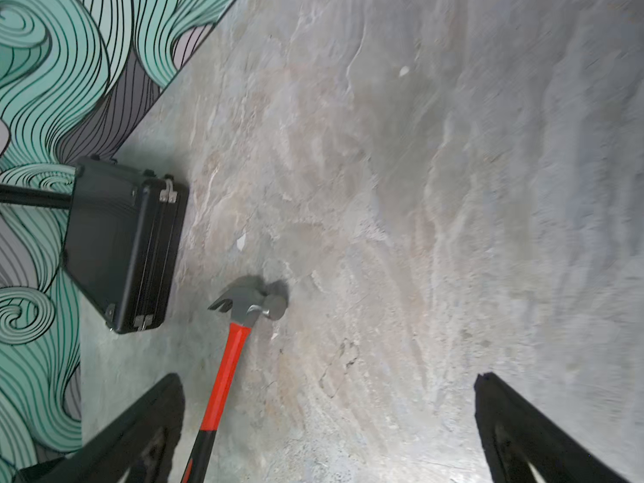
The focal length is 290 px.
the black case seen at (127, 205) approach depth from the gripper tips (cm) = 31.2
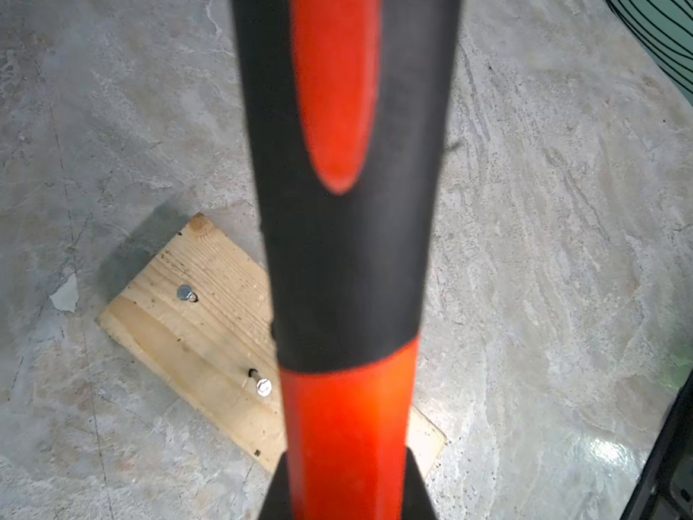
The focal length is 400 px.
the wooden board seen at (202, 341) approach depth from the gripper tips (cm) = 11.2
